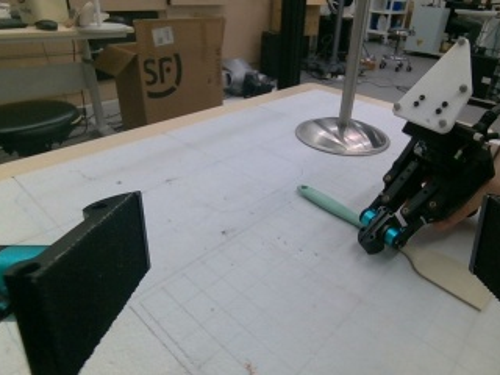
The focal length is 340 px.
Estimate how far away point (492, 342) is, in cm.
23.9
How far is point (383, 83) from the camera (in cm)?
337.5
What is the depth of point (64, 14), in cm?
146.4
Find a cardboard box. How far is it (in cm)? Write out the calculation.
Position in the image: (166, 67)
Edge pixels: (110, 74), (221, 70)
Size in the image = sqrt((221 - 110)**2 + (74 - 70)**2) = 111 px
True size ~ 59.0 cm
Depth = focal length * true size / size in the image = 340 * 59.0 / 111 = 180.7 cm
